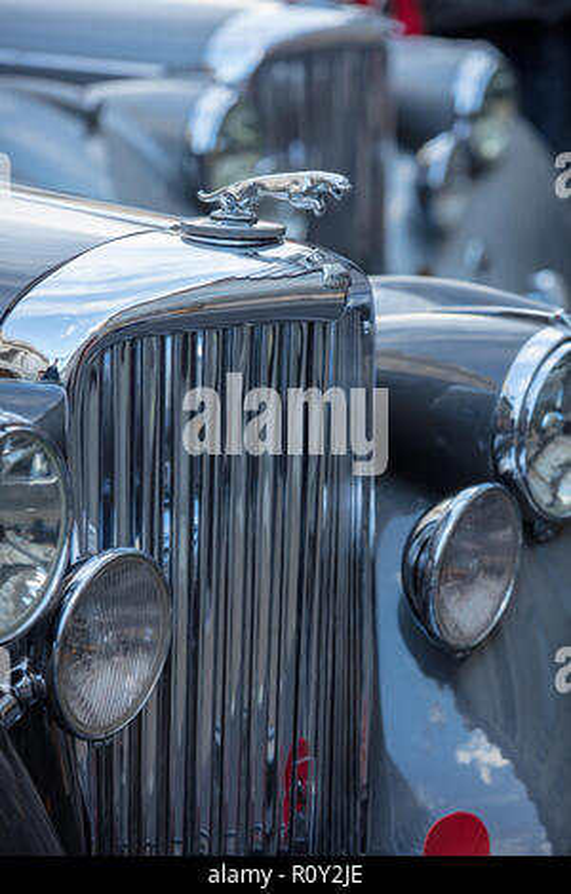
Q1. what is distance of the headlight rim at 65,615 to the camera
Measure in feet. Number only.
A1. 5.4

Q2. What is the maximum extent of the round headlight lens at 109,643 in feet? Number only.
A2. 0.5

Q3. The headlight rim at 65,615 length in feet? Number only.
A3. 0.5

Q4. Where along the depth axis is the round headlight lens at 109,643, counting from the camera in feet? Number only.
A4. 5.6

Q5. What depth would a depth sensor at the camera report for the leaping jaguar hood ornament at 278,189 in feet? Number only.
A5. 6.3

